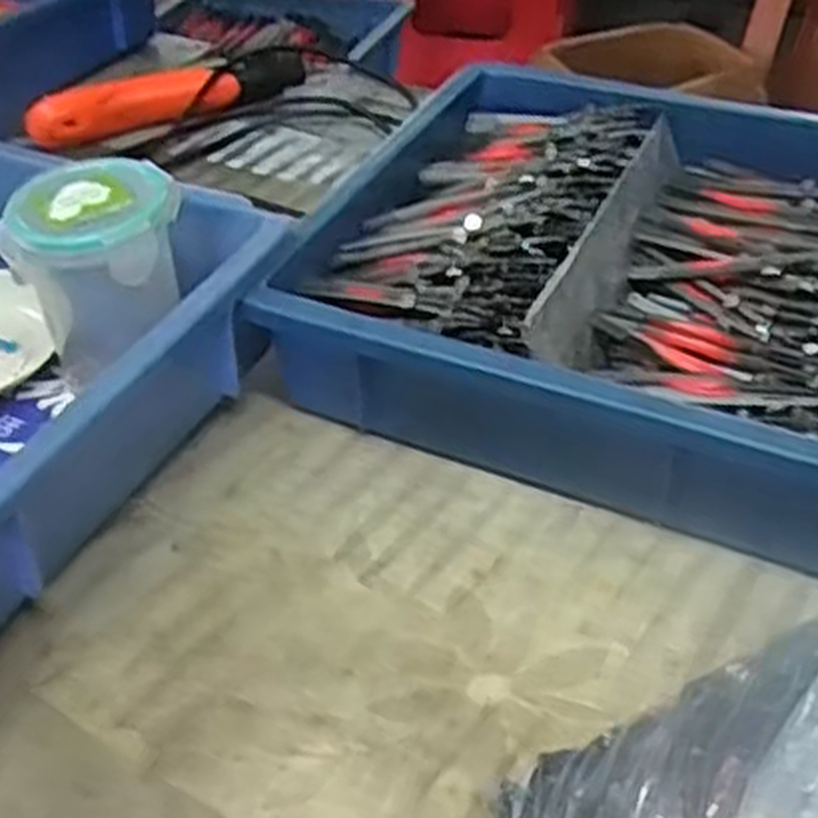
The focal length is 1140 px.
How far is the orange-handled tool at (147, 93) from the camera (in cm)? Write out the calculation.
Edge pixels: (23, 129), (303, 60)
Real size across the view: about 20.7 cm
Apparent size = sqrt((303 - 23)^2 + (129 - 60)^2) = 288 px
Depth = focal length * real size / apparent size = 1140 * 20.7 / 288 = 81.9 cm
